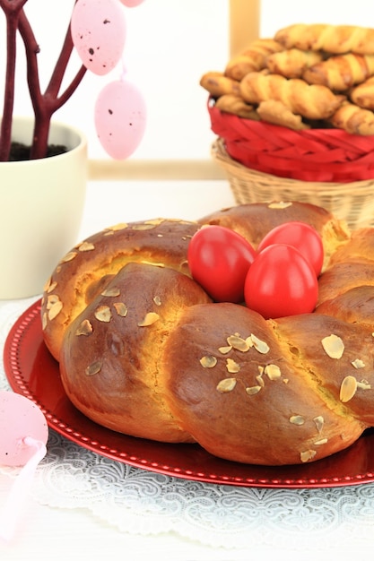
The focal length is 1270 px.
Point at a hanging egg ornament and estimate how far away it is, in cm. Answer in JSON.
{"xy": [120, 118], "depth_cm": 93.4}
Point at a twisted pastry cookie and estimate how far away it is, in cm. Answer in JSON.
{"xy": [291, 94], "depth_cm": 103.9}
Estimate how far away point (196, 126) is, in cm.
132.4
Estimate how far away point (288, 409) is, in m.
0.75
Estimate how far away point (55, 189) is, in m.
0.96
